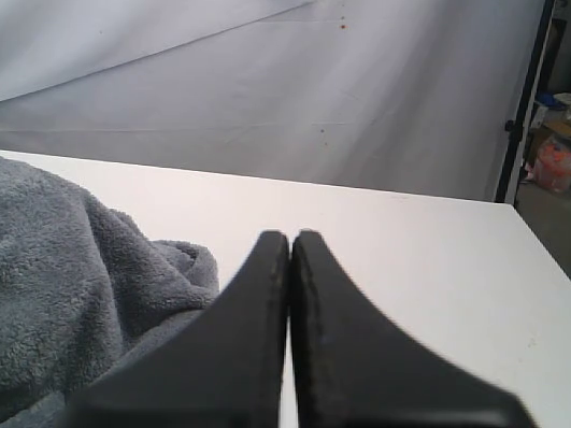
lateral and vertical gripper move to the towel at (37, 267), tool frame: 15.0 cm to the left, then 10.9 cm down.
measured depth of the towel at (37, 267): 32.8 cm.
